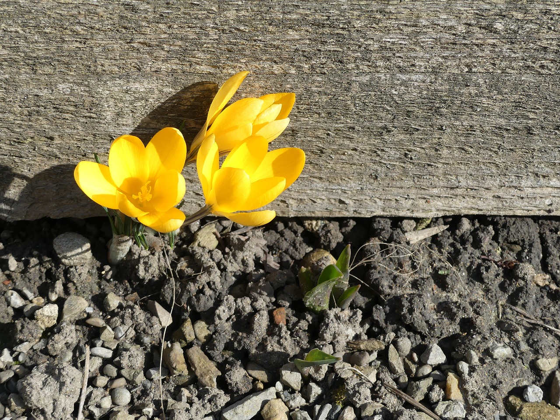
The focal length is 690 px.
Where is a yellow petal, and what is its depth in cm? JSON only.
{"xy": [207, 163], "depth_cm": 27.4}
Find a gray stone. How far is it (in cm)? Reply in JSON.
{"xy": [203, 367], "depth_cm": 32.4}
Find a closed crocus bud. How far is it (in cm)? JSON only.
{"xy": [242, 117], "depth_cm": 28.9}
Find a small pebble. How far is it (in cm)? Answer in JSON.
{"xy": [73, 249], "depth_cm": 35.0}
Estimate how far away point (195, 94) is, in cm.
30.9
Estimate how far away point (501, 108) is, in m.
0.325
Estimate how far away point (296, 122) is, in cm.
32.7
